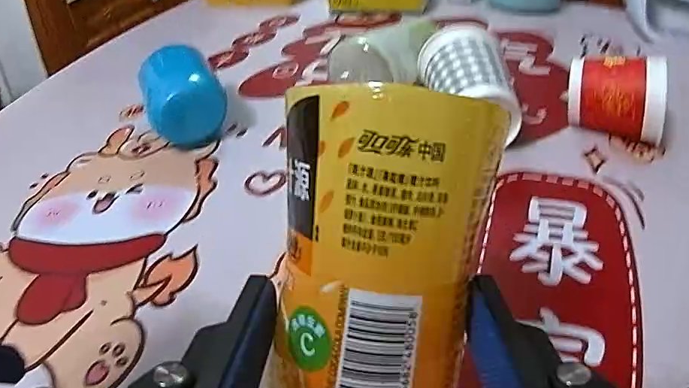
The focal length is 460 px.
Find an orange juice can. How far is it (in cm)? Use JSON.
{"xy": [391, 168], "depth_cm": 9.5}
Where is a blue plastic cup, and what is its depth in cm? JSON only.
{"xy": [182, 93], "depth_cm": 33.0}
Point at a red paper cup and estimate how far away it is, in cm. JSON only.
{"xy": [621, 97], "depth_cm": 29.8}
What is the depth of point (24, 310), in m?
0.218
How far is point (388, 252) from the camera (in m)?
0.097
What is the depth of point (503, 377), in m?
0.083
